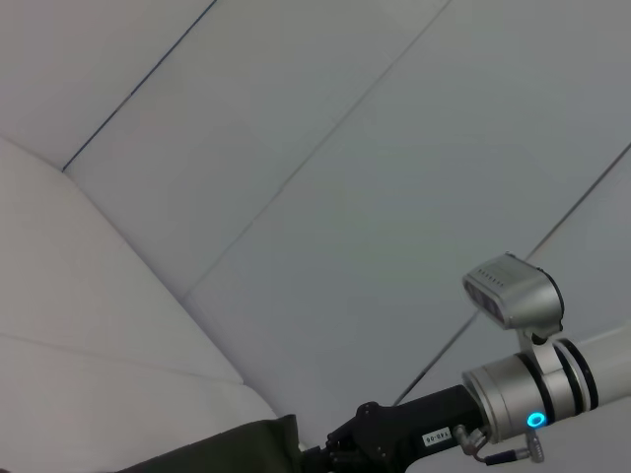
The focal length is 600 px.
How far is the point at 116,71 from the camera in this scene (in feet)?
3.62

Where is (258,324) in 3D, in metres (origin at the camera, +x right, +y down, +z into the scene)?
(-0.080, 0.134, 0.953)

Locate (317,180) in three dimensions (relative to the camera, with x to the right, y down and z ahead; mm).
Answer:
(15, -99, 989)

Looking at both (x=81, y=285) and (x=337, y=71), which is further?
(x=337, y=71)

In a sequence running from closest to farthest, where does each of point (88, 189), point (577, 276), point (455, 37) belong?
point (577, 276) → point (455, 37) → point (88, 189)

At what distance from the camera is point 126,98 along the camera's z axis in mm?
1160

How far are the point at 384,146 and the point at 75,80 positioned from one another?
550 millimetres

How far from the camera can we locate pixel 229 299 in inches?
38.74

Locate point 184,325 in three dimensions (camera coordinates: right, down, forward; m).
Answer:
(-0.189, 0.130, 0.918)

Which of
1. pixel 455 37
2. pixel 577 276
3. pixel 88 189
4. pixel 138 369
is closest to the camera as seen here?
pixel 138 369

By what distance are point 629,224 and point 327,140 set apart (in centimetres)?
46.5

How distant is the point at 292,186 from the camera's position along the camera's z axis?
3.289ft

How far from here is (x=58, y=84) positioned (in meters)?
1.04

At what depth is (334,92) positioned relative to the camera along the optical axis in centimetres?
102.6

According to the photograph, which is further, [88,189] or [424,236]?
[88,189]

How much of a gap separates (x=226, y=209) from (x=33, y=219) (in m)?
0.32

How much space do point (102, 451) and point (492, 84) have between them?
0.76 meters

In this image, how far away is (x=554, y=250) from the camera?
0.83 m

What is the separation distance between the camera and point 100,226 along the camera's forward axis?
1.04 m

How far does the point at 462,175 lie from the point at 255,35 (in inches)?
18.92

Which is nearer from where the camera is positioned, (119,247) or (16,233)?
(16,233)

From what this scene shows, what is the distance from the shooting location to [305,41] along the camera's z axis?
42.31 inches

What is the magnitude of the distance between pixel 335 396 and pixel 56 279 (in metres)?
0.42
